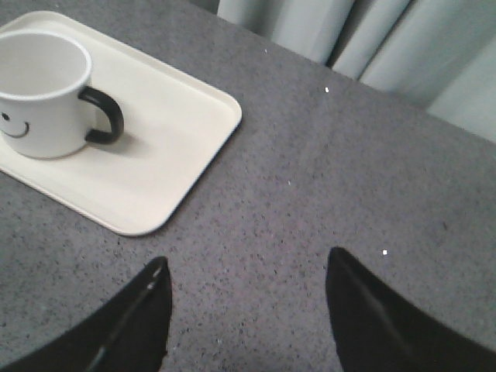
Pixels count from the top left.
Relative to the gripper, the plate at pixel 171,147 is on the left.
Only counting the approach direction, the plate at pixel 171,147 is forward of the fingertip plane by 29.8cm.
